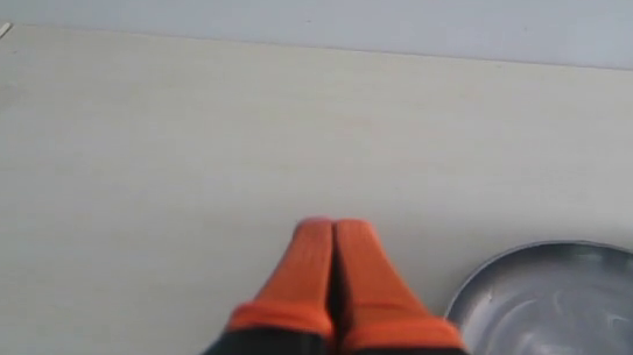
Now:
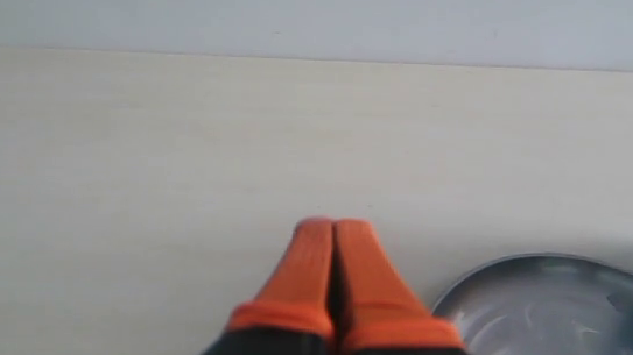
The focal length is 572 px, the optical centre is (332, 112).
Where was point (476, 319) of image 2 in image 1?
[503, 302]
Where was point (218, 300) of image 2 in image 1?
[242, 274]
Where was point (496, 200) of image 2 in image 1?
[522, 189]
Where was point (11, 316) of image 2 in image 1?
[36, 280]
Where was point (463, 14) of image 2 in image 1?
[492, 5]
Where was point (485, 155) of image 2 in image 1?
[512, 144]
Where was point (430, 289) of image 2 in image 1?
[456, 272]
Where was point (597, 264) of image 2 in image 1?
[627, 253]
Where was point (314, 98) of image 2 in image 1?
[339, 84]
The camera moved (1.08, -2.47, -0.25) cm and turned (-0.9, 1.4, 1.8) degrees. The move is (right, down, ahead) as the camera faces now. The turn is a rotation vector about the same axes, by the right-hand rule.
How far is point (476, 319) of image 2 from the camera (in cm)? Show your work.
Match in image 1: (503, 302)
Lens distortion: small
With the camera's turn undone = (503, 302) rotated by (0.9, -1.4, -1.8) degrees = (493, 286)
Disparity in y = 286 - 319 = -33 px
Pixels from centre = 286 - 112 = 174 px
Depth = (focal length * move down - pixels from centre * move ahead) / disparity = (572 * (-2.47) - 174 * (-0.25)) / (-33) = (-1412.84 - (-43.5)) / (-33) = -1369.34 / (-33) = 41.5 cm
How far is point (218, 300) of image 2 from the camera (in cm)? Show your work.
Match in image 1: (242, 274)
Lens distortion: small
With the camera's turn undone = (242, 274) rotated by (0.9, -1.4, -1.8) degrees = (233, 268)
Disparity in y = 268 - 300 = -32 px
Pixels from centre = 268 - 112 = 156 px
Depth = (focal length * move down - pixels from centre * move ahead) / disparity = (572 * (-2.47) - 156 * (-0.25)) / (-32) = (-1412.84 - (-39)) / (-32) = -1373.84 / (-32) = 42.9 cm
